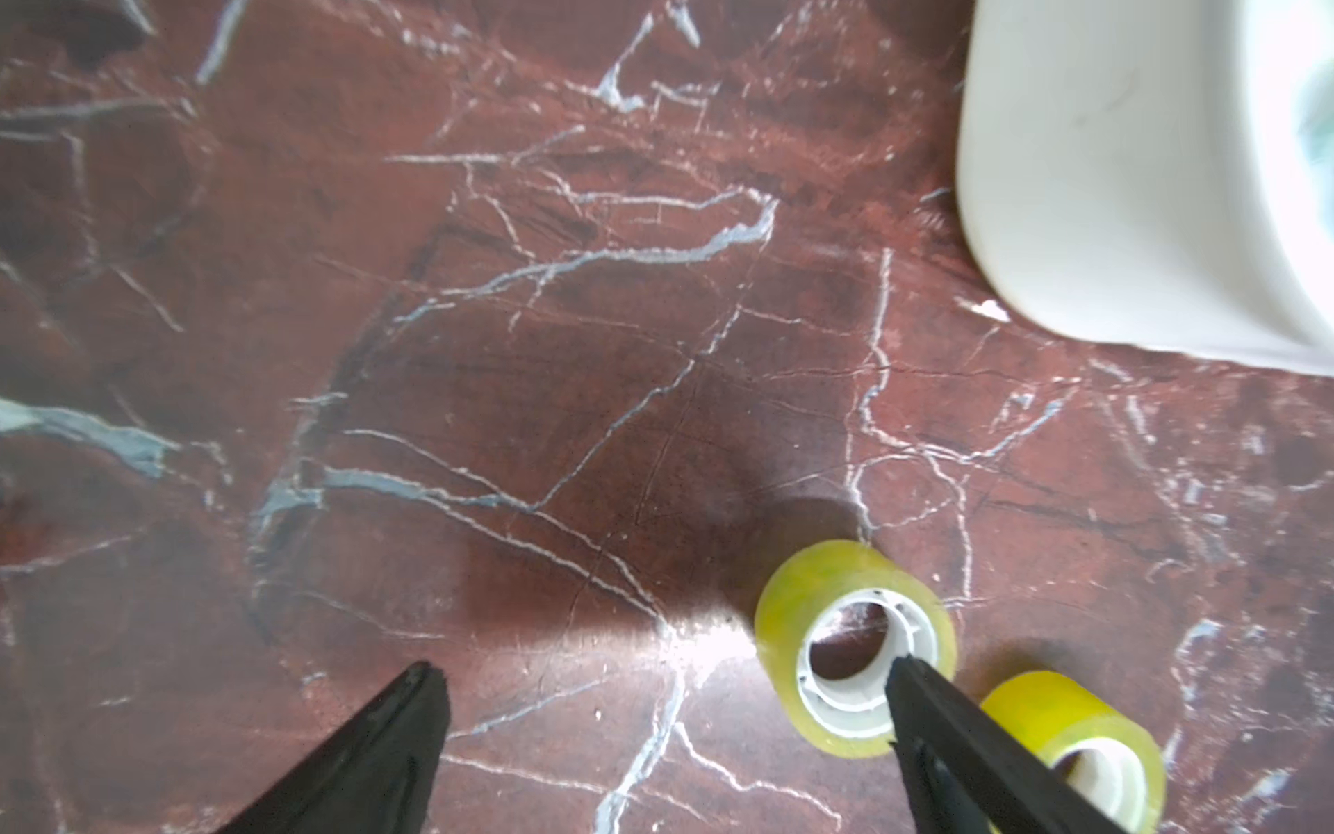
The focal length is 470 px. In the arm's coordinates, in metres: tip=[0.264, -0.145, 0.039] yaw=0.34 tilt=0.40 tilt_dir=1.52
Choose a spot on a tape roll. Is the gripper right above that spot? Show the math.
Tape roll: pixel (836, 577)
Going straight down, the gripper lands at: (650, 611)
Error right in the picture: about 0.044 m
Error up in the picture: about 0.011 m
Picture right, in the arm's axes = (cos(yaw), sin(yaw)) = (cos(0.34), sin(0.34)) = (0.943, 0.333)
Picture up, in the arm's axes = (-sin(yaw), cos(yaw)) = (-0.333, 0.943)
Move = error right * picture right + error up * picture up = 0.044 * (0.943, 0.333) + 0.011 * (-0.333, 0.943) = (0.038, 0.025) m
New position = tip + move = (0.264, -0.145) + (0.038, 0.025) = (0.302, -0.120) m
Distance to move = sqrt(0.038^2 + 0.025^2) = 0.045 m
Lined up (within 0.02 m)? 0.045 >= 0.02, so no
